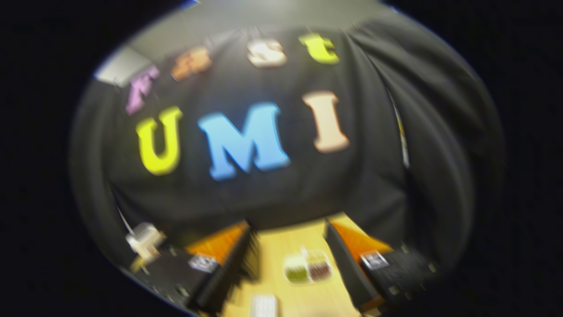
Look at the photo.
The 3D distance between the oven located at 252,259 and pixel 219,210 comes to 32.3 centimetres.
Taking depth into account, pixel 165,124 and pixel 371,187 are 103.5 centimetres apart.
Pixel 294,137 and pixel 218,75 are 48.9 centimetres apart.
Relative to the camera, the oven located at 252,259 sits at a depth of 35.1 centimetres.
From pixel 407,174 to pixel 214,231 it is 103.5 centimetres.
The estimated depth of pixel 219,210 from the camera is 59.7 centimetres.
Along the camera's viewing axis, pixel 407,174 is 54.5 centimetres out.
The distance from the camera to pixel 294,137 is 59.5 centimetres.
